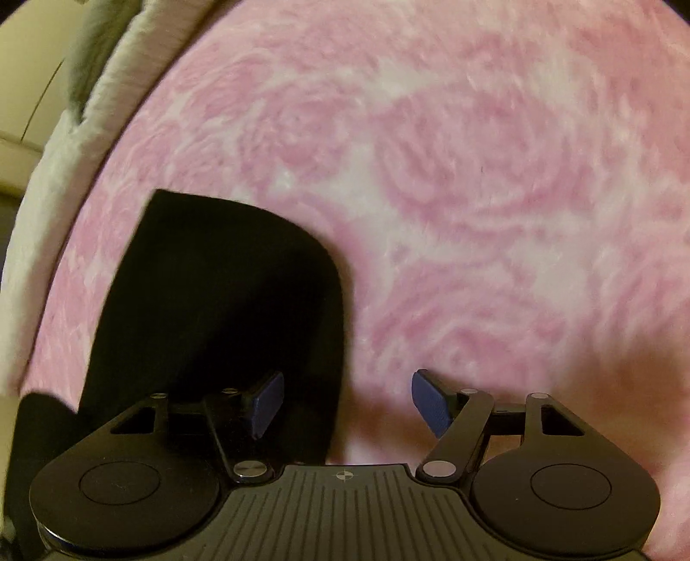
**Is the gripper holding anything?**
No, the gripper's fingers are open with nothing held between them.

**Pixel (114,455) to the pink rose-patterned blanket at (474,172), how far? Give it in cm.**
Estimated: 18.9 centimeters.

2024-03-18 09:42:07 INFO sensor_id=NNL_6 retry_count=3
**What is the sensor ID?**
The sensor ID is NNL_6.

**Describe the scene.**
A black gripper with two open fingers is seen over a pink and white fabric with a rose-like pattern. A dark black item lies on the left side of the fabric. A pale, padded-looking edge runs along the upper left.

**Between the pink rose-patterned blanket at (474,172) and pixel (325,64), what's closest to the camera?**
Looks like the pink rose-patterned blanket at (474,172).

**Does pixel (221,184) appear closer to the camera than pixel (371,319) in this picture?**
no

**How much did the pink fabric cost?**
I can't tell its price from the photo.

